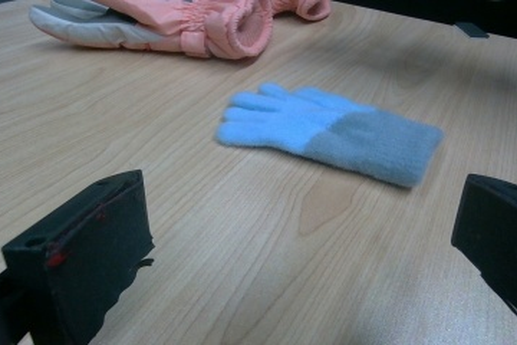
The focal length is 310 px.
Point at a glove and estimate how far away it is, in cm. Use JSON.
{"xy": [308, 122], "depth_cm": 18.8}
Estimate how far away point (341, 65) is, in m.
0.283
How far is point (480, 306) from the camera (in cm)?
12.3
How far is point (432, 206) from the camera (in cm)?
16.2
